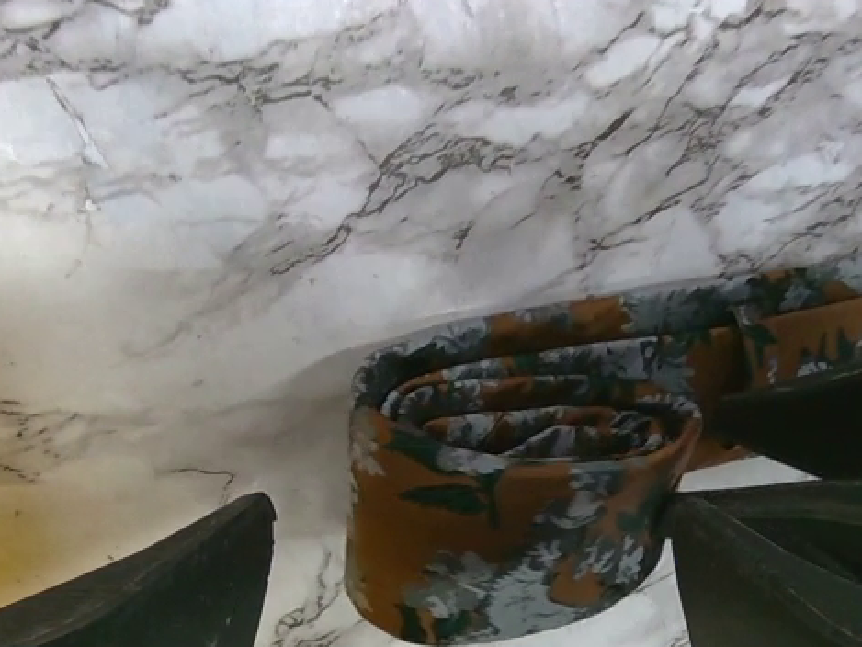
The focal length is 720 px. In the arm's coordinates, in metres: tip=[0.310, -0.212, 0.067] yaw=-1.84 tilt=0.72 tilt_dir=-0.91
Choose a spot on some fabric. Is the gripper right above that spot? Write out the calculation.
Fabric: at (524, 442)
Going straight down, the gripper lands at: (469, 512)
Offset right in the picture ≈ 0.029 m
Offset up in the picture ≈ 0.002 m
Picture right, in the arm's axes = (cos(yaw), sin(yaw)) = (cos(-1.84), sin(-1.84)) = (-0.266, -0.964)
Picture up, in the arm's axes = (-sin(yaw), cos(yaw)) = (0.964, -0.266)
Move = offset right * picture right + offset up * picture up = 0.029 * (-0.266, -0.964) + 0.002 * (0.964, -0.266) = (-0.006, -0.028) m
Goal = tip + move = (0.310, -0.212) + (-0.006, -0.028) = (0.304, -0.240) m
Distance to move = sqrt((-0.006)^2 + (-0.028)^2) = 0.029 m
Lined up (within 0.02 m)? 0.029 >= 0.02, so no
